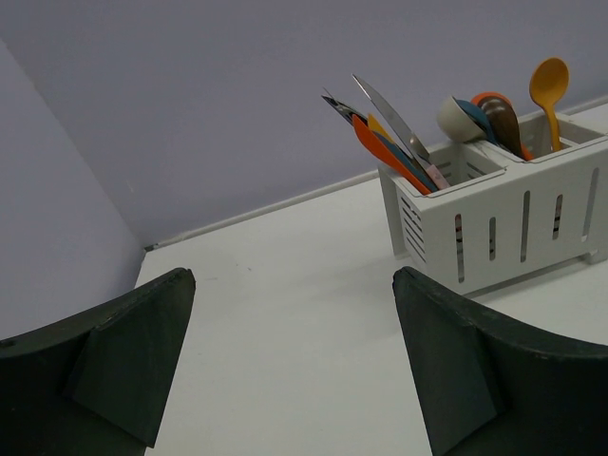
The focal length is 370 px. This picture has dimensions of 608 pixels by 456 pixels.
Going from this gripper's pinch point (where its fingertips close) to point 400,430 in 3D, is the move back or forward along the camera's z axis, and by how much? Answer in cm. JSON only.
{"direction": "forward", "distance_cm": 14.1}

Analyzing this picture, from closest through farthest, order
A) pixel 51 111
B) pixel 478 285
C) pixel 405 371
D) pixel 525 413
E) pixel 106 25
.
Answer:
1. pixel 525 413
2. pixel 405 371
3. pixel 478 285
4. pixel 106 25
5. pixel 51 111

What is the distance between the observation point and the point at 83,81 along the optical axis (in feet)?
1.731

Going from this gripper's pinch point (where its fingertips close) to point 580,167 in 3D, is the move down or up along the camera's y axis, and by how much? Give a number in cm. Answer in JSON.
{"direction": "up", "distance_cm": 7.0}

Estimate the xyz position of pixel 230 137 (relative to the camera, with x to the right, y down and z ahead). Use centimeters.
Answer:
(-12.4, -15.6, 60.4)

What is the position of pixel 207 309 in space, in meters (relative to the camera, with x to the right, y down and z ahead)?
(-0.127, 0.097, 0.474)

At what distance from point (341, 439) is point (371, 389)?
50 millimetres

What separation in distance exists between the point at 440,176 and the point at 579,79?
0.481 metres

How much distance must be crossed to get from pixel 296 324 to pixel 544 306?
24.5 centimetres

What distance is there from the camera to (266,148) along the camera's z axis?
62.3cm

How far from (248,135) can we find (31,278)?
35.8 centimetres

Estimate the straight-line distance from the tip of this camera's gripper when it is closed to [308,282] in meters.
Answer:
0.316

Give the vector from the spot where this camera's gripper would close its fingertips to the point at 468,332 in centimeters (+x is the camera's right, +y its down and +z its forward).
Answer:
(4.2, 0.6, -6.6)

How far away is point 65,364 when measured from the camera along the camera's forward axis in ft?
0.241

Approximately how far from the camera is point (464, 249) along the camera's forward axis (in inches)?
12.86

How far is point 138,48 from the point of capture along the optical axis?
51.6 centimetres

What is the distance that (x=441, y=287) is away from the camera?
117 mm

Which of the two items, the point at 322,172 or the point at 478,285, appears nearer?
the point at 478,285

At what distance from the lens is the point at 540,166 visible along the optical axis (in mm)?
301

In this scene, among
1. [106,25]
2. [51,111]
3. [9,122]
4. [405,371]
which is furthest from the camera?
[51,111]

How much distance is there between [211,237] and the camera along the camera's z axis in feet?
2.036

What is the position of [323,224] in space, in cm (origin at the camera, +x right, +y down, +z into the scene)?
(2.5, -1.3, 55.7)

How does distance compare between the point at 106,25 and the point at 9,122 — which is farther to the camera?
the point at 106,25

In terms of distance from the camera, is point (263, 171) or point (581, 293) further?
point (263, 171)

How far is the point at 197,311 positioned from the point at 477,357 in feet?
1.450

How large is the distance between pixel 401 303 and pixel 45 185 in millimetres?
510

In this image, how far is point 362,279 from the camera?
441 millimetres
